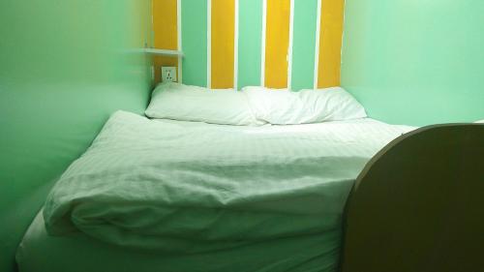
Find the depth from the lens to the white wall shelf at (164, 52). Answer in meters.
Depth: 2.318 m.
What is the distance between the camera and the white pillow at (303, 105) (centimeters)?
Estimated at 221.0 cm.
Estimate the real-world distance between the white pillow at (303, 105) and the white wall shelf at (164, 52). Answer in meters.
0.836 m
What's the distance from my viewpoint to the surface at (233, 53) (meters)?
Roughly 2.515 m from the viewpoint.
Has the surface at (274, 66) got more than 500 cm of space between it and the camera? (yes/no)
No
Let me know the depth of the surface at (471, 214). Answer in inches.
Roughly 38.7 in.
